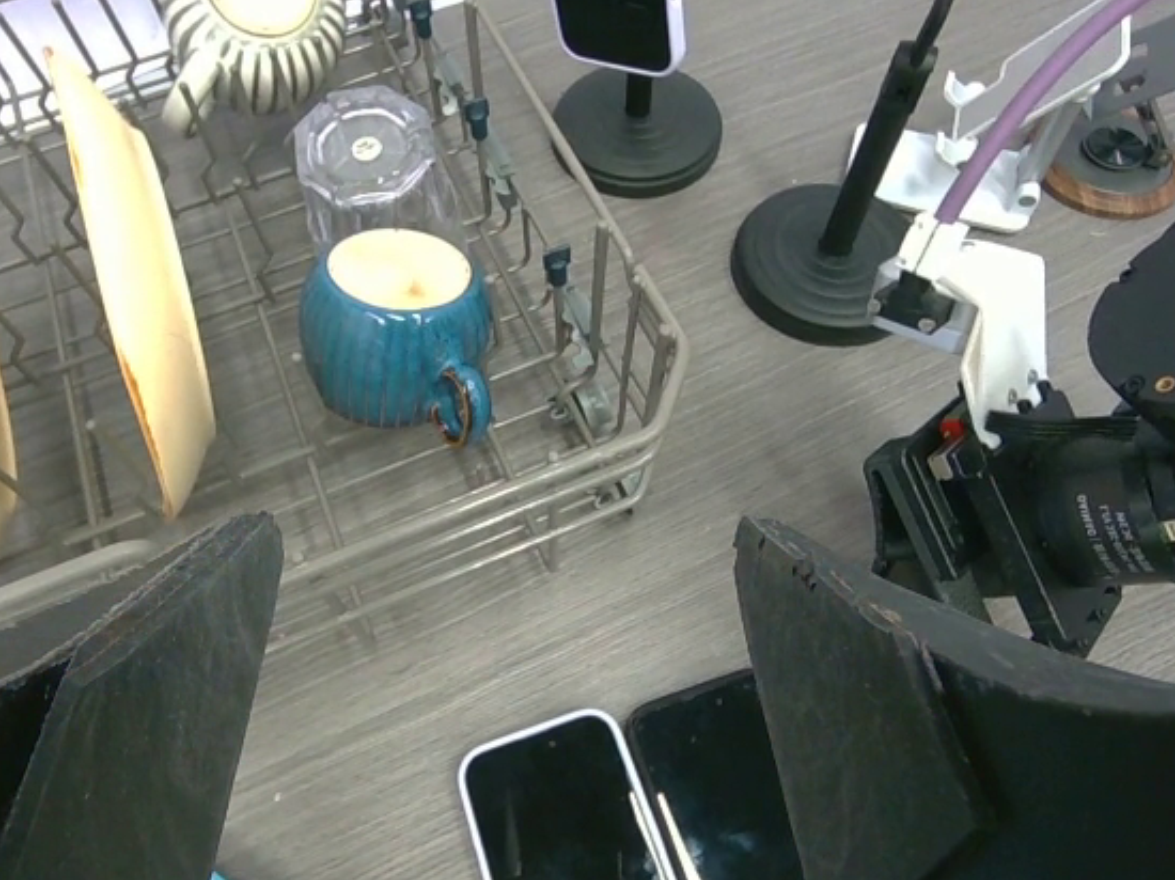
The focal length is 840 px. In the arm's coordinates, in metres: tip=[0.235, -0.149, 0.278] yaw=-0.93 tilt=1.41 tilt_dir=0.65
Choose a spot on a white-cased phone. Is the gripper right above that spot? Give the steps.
White-cased phone: at (556, 829)
Spot straight below the gripper: (540, 758)
Gap right in the image ≈ 0.006 m
Gap up in the image ≈ -0.028 m
Image right, in the arm's axes = (cos(yaw), sin(yaw)) = (cos(-0.93), sin(-0.93)) = (0.598, -0.802)
Image up, in the arm's axes = (-sin(yaw), cos(yaw)) = (0.802, 0.598)
Move = gap right × image right + gap up × image up = 0.006 × (0.598, -0.802) + (-0.028) × (0.802, 0.598) = (-0.019, -0.022) m
Target = tip + move = (0.235, -0.149) + (-0.019, -0.022) = (0.216, -0.171) m
Length of the move = √((-0.019)² + (-0.022)²) = 0.029 m
Lined up (within 0.02 m)? 0.029 ≥ 0.02, so no
